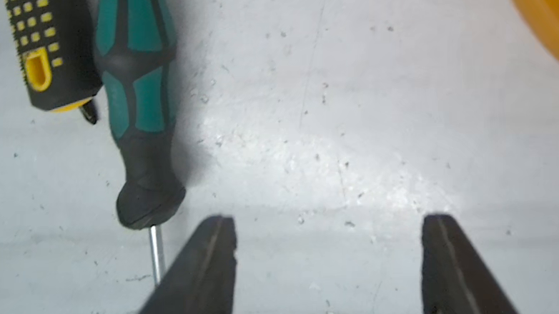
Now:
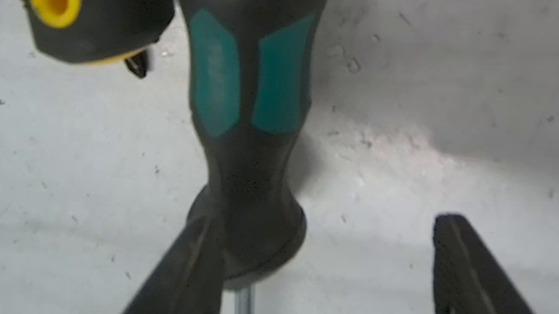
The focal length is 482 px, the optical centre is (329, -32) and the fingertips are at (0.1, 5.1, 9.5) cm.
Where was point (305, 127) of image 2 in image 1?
[176, 133]
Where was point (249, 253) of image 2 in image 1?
[145, 204]
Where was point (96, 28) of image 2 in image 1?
[60, 89]
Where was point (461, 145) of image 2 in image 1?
[266, 136]
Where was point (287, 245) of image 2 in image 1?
[166, 199]
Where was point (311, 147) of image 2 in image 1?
[189, 151]
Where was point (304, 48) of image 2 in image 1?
[160, 85]
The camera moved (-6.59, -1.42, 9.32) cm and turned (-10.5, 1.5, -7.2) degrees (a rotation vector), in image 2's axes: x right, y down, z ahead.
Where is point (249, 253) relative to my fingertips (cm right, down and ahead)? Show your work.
In image 1: (145, 204)
Lens distortion: small
Without the rotation = (145, 204) rotated by (10.5, -1.5, 7.2) degrees = (121, 81)
Parallax in y = 81 - 253 = -172 px
Pixels from centre = 81 - (-32) = 113 px
Depth = (focal length * move down - pixels from centre * move ahead) / parallax = (482 * (-1.42) - 113 * 9.32) / (-172) = (-684.44 - 1053.16) / (-172) = -1737.6 / (-172) = 10.1 cm
Right of the camera: about -1.7 cm
Down from the camera: about 5.6 cm
Offset = (right, down, depth) - fingertips = (-1.7, 5.6, 10.1) - (0.1, 5.1, 9.5) = (-1.8, 0.5, 0.6) cm
Would the fingertips close on that exact spot? yes
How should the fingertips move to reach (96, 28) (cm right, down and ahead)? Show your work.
In image 1: (60, 89)
Lens distortion: small, but non-square pixels can throw off triangulation
Estimated depth: about 8.9 cm
Right of the camera = (x - centre x) * depth / focal length = (96 - 329) * 8.9 / 482 = -4.3 cm
Down from the camera = (y - centre y) * depth / focal length = (28 - (-32)) * 8.9 / 482 = 1.1 cm
Offset = (right, down, depth) - fingertips = (-4.3, 1.1, 8.9) - (0.1, 5.1, 9.5) = (-4.4, -4.0, -0.6) cm
Would the fingertips close on that exact spot? no
